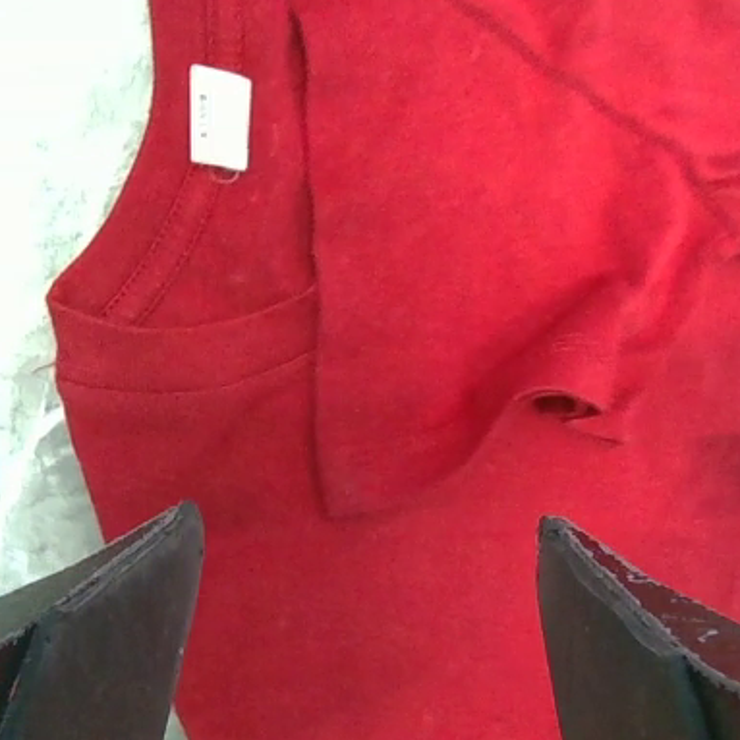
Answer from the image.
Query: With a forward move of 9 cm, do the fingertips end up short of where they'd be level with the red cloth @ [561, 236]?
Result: yes
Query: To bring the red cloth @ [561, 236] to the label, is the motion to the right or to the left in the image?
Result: left
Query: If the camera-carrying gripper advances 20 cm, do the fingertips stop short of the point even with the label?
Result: no
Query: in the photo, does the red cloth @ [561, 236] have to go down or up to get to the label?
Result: up
